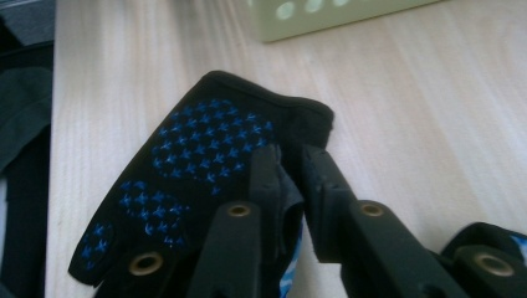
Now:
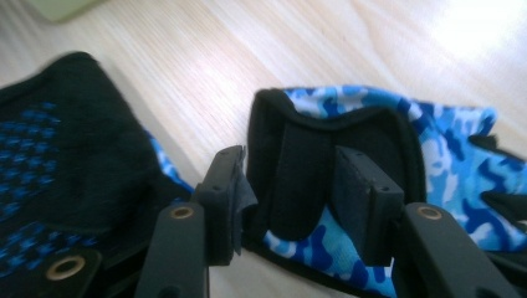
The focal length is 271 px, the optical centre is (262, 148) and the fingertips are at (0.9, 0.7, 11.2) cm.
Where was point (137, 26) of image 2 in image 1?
[336, 72]
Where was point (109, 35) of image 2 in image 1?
[307, 71]
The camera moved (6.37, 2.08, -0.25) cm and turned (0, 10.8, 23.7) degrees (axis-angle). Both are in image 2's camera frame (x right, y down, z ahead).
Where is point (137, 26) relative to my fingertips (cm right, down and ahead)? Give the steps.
Match in image 1: (336, 72)
Lens distortion: small
With the camera's turn undone = (336, 72) rotated by (0, -10.8, -23.7) degrees = (249, 61)
Disparity in x = 249 - 137 = 112 px
Pixels from centre = 249 - 262 = -13 px
Depth = (focal length * move right - pixels from centre * move ahead) / disparity = (271 * 6.37 - (-13) * (-0.25)) / 112 = (1726.27 - 3.25) / 112 = 1723.02 / 112 = 15.4 cm
Right of the camera = (x - centre x) * depth / focal length = (137 - 262) * 15.4 / 271 = -7.1 cm
Down from the camera = (y - centre y) * depth / focal length = (26 - 148) * 15.4 / 271 = -6.9 cm
From the fingertips = (right, down, depth) - fingertips = (-7.1, -6.9, 15.4) - (0.9, 0.7, 11.2) = (-8.0, -7.6, 4.2) cm
Would closing now pinch that exact spot? no
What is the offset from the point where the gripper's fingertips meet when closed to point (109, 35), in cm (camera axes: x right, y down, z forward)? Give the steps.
Match in image 1: (307, 71)
Lens distortion: small
With the camera's turn undone = (307, 71) rotated by (0, -10.8, -23.7) degrees = (222, 70)
Disparity in x = 222 - 109 = 113 px
Pixels from centre = 222 - 262 = -40 px
Depth = (focal length * move right - pixels from centre * move ahead) / disparity = (271 * 6.37 - (-40) * (-0.25)) / 113 = (1726.27 - 10) / 113 = 1716.27 / 113 = 15.2 cm
Right of the camera = (x - centre x) * depth / focal length = (109 - 262) * 15.2 / 271 = -8.6 cm
Down from the camera = (y - centre y) * depth / focal length = (35 - 148) * 15.2 / 271 = -6.3 cm
From the fingertips = (right, down, depth) - fingertips = (-8.6, -6.3, 15.2) - (0.9, 0.7, 11.2) = (-9.5, -7.0, 4.0) cm
Would closing now pinch that exact spot? no
